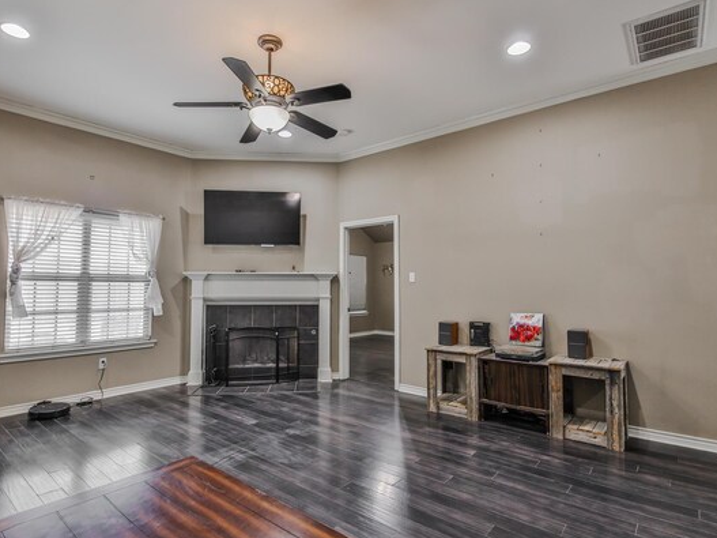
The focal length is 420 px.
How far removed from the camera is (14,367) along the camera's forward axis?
4226 mm

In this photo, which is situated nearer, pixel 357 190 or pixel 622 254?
pixel 622 254

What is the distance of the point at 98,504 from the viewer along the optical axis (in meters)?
1.63

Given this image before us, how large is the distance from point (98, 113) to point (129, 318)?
2.37 meters

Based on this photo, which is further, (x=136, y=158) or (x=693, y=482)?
(x=136, y=158)

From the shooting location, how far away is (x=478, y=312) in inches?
180

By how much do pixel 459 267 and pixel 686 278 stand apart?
204 cm

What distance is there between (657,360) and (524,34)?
113 inches

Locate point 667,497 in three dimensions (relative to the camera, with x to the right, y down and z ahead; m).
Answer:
(1.90, 1.41, 2.59)

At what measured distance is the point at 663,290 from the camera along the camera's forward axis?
11.6 feet

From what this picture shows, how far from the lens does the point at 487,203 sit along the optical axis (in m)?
4.59

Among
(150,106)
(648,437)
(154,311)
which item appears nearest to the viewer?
(648,437)

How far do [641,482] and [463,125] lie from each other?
369 cm

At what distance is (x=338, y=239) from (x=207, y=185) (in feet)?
6.44

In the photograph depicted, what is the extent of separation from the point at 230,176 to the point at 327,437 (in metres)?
3.85

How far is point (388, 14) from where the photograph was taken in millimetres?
2870

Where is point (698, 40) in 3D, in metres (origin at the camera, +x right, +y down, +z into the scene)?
(2.60, -1.75, 3.17)

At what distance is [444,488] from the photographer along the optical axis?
269cm

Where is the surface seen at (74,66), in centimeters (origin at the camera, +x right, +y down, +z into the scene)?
(-244, -174, 354)

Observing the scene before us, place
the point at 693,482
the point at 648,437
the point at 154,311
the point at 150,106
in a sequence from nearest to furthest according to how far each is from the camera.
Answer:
the point at 693,482 < the point at 648,437 < the point at 150,106 < the point at 154,311

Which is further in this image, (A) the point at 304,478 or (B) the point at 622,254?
(B) the point at 622,254

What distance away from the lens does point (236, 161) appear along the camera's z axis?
582cm

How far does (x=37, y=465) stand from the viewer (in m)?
3.04
